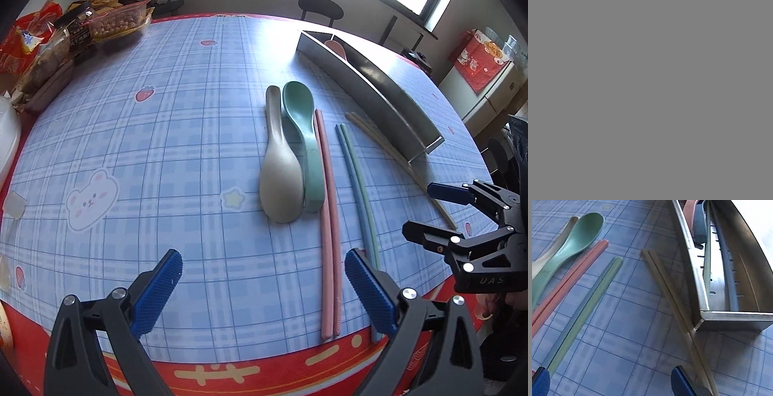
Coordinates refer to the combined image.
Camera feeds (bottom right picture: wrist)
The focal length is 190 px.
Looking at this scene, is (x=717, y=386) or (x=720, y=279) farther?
(x=720, y=279)

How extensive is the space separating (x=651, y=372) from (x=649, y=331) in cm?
3.5

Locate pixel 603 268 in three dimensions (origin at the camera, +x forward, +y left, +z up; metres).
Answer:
(0.191, 0.051, 0.032)

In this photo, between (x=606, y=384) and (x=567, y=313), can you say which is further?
(x=567, y=313)

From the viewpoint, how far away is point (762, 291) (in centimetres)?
17.7

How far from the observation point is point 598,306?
0.548ft

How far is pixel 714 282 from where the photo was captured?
19.2 cm

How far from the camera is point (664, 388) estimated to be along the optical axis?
0.136m

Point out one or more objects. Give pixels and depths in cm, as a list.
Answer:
- blue spoon [700, 221]: 21.7 cm
- beige chopsticks [671, 295]: 17.5 cm
- steel tray [747, 316]: 13.0 cm

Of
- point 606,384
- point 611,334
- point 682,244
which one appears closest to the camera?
point 606,384

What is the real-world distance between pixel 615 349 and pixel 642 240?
13.1cm

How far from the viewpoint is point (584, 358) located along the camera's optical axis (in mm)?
142

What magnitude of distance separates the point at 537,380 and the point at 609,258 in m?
0.147

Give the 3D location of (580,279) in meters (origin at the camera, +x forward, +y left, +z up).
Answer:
(0.181, 0.072, 0.020)

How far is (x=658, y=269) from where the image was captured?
189 mm

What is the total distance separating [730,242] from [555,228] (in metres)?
0.238

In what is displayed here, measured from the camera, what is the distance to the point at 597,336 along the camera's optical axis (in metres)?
0.152

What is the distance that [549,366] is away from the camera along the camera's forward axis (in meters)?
0.134
